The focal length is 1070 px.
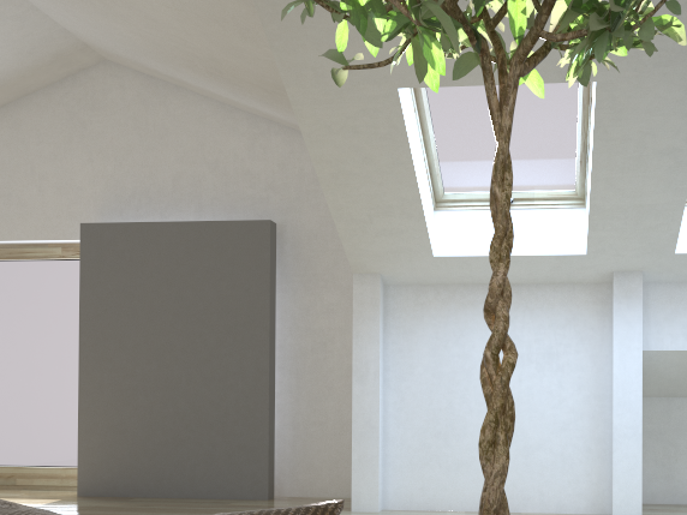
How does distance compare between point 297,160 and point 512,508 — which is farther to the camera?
point 297,160

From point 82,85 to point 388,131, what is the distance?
4181 millimetres

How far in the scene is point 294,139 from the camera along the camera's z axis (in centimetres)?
904

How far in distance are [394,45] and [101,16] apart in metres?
2.82

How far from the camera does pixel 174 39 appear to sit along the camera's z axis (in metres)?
7.29

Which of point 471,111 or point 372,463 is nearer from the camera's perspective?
point 471,111

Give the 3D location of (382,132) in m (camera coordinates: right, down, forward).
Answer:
(0.23, -0.71, 6.21)

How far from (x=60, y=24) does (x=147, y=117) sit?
106 cm

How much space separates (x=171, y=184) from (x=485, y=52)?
7.73m

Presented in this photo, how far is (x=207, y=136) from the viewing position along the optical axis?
9.20 meters

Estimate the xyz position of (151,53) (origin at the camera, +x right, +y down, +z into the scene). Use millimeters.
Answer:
(-1408, -1492, 8217)

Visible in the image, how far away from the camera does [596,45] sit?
156cm

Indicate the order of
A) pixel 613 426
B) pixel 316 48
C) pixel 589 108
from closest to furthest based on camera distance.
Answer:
pixel 316 48 < pixel 589 108 < pixel 613 426

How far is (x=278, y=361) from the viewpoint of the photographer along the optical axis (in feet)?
29.0

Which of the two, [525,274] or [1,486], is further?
[1,486]

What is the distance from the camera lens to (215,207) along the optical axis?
359 inches

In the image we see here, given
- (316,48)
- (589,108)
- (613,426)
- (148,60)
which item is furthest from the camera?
(148,60)

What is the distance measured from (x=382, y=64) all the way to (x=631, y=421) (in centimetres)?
594

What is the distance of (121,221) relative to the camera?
9253mm

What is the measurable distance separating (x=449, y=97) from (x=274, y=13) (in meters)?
1.47

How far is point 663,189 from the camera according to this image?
6452mm

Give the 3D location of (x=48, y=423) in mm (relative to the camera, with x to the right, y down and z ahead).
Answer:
(-2575, 1453, 9381)

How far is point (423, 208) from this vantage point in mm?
6892
